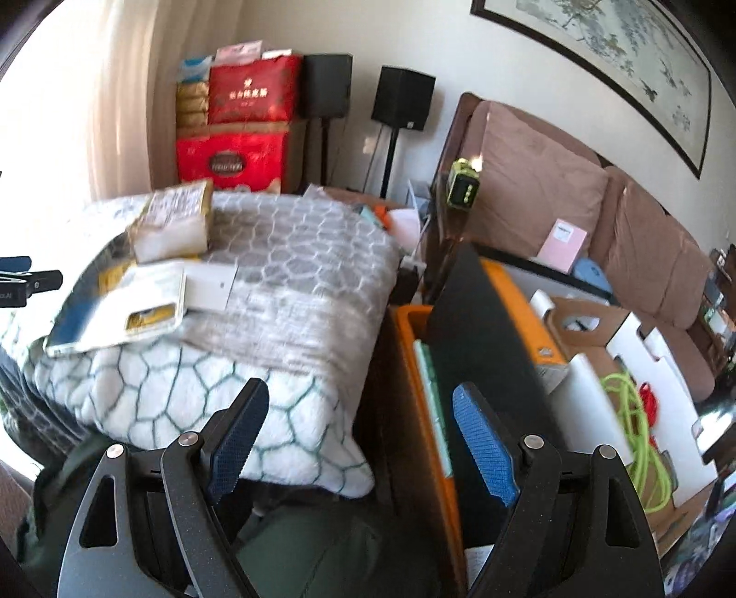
The point at [121, 323] lies at roughly 0.19 m from the camera.
Straight-line distance, the point at [445, 455] to the point at [136, 388]: 0.25 m.
The distance between the lens and the point at [248, 363] is 0.19 m.
Between the point at [175, 353] and the point at [136, 388], the one lying at greater depth is the point at [175, 353].
The point at [219, 268] is at a depth of 0.27 m.
The vector from the point at [248, 363] to the point at [174, 121] has a length of 0.89 m.
